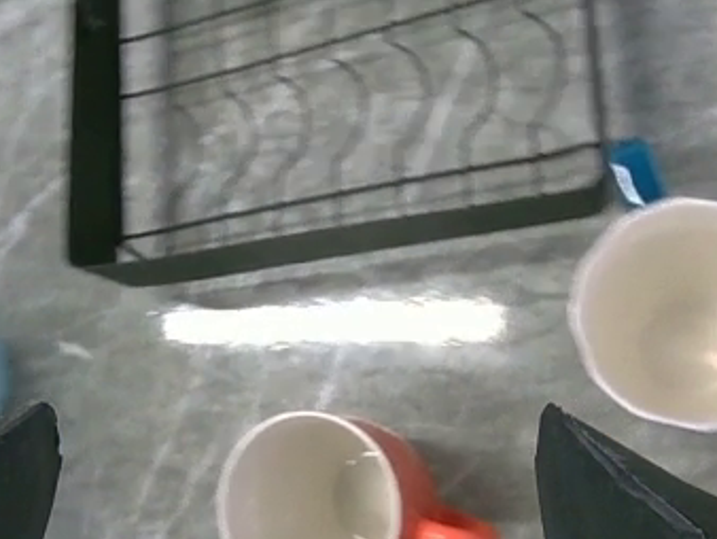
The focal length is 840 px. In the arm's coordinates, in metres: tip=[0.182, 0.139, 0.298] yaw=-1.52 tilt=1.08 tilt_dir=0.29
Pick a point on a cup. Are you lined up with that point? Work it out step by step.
Cup: at (698, 300)
Going straight down, the gripper lands at: (554, 445)
Offset right in the image ≈ 0.071 m
Offset up in the image ≈ 0.068 m
Image right, in the arm's axes = (cos(yaw), sin(yaw)) = (cos(-1.52), sin(-1.52)) = (0.051, -0.999)
Image up, in the arm's axes = (-sin(yaw), cos(yaw)) = (0.999, 0.051)
Move = offset right * image right + offset up * image up = 0.071 * (0.051, -0.999) + 0.068 * (0.999, 0.051) = (0.072, -0.067) m
Goal = tip + move = (0.182, 0.139) + (0.072, -0.067) = (0.254, 0.072) m
Length of the move = sqrt(0.072^2 + (-0.067)^2) = 0.098 m
Lined up (within 0.02 m)? 0.098 >= 0.02, so no
